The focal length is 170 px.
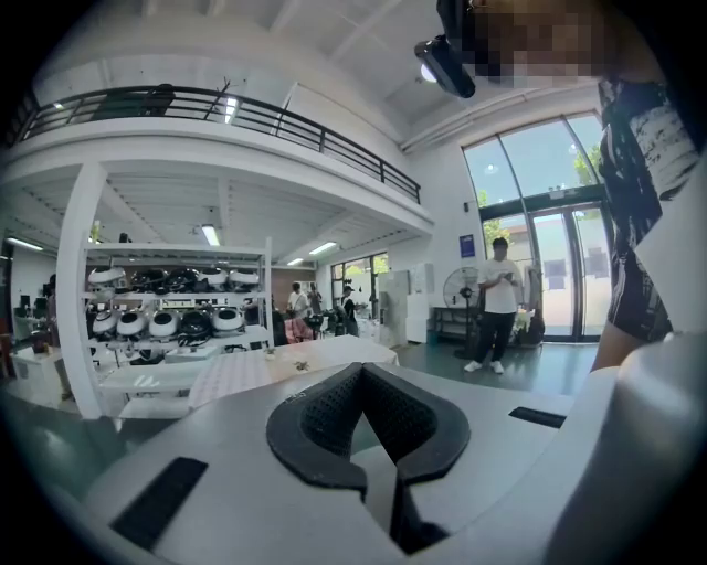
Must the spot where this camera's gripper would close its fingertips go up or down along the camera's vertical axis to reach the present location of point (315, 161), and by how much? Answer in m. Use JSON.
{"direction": "up", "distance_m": 1.502}

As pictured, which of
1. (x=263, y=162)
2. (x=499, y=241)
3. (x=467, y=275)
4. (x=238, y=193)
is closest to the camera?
(x=263, y=162)

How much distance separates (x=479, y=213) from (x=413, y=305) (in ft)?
8.221

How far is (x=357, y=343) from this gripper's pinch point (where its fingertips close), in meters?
1.276

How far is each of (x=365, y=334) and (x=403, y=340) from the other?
4.884 ft

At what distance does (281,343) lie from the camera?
2570 mm

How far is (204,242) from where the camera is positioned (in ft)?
11.838

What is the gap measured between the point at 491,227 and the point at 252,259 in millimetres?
4413

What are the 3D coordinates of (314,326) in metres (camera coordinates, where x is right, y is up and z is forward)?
(-0.633, -0.647, 2.328)

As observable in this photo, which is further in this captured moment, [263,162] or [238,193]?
[238,193]

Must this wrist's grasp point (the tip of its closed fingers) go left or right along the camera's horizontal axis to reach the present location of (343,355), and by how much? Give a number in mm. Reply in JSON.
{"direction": "left", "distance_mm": 109}

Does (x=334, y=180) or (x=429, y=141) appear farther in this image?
(x=429, y=141)

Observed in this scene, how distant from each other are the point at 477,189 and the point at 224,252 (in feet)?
15.368

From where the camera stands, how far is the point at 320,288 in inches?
249.96

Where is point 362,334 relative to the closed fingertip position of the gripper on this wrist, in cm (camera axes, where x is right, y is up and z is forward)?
(14.1, -161.9, 496.0)

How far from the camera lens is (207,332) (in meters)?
1.201

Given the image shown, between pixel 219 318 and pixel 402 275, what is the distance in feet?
11.856

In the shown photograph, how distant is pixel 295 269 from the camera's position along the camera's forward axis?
621.3 cm

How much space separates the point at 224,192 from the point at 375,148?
10.234ft

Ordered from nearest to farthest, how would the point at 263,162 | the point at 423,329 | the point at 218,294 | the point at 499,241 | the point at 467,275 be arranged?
1. the point at 218,294
2. the point at 263,162
3. the point at 499,241
4. the point at 467,275
5. the point at 423,329

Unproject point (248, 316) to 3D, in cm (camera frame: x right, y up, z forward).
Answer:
(-257.1, -81.2, 345.6)

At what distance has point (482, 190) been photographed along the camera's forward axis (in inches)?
116.49

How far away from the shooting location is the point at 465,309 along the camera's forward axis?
117.42 inches

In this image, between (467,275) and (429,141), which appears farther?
(429,141)

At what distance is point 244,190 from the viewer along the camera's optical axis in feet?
6.661

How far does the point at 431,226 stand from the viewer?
3.682 m

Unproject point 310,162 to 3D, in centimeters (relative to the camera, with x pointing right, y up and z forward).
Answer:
(-56.4, 142.6, 171.7)
